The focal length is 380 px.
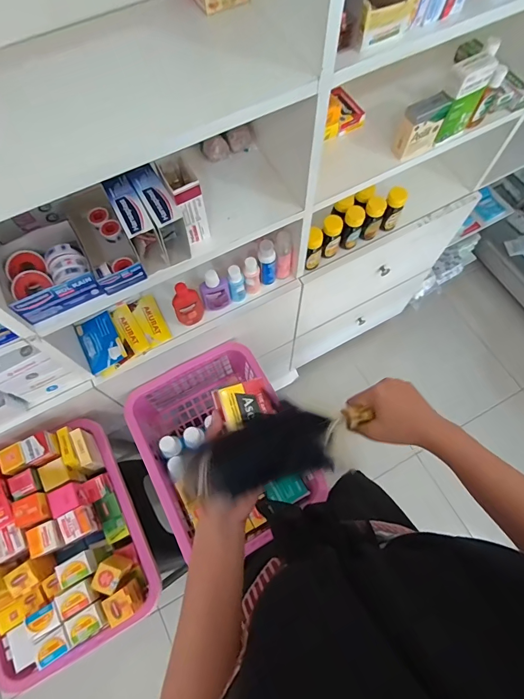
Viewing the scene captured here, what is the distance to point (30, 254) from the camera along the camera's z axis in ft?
1.92

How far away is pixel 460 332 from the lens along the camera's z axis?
158.2cm

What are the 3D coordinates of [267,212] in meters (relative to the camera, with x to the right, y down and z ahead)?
(0.010, -0.237, 0.664)

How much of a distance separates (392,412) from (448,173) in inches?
30.79

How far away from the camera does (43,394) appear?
745 mm

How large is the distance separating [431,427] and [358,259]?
600mm

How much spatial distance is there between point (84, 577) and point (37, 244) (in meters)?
0.57

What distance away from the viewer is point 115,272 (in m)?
0.58

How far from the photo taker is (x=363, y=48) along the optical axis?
18.40 inches

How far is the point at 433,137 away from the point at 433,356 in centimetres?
116.1

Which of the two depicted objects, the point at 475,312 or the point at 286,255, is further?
the point at 475,312

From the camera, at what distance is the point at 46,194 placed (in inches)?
20.37

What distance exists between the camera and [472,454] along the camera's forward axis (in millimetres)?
422

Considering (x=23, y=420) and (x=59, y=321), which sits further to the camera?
(x=23, y=420)

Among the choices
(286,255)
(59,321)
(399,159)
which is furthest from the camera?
(286,255)

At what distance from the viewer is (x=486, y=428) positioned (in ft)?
5.20

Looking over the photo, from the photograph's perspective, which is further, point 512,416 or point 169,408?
point 512,416

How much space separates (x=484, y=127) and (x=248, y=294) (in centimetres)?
57.1

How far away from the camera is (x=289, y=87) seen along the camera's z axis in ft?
1.60

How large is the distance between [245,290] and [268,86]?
0.38 meters

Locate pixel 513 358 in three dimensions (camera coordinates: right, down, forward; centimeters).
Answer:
(96.5, 3.6, 147.4)

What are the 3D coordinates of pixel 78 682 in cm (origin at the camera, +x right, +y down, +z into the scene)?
(-59.0, 106.9, 123.2)

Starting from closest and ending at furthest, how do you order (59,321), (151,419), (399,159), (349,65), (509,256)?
(349,65), (59,321), (399,159), (151,419), (509,256)
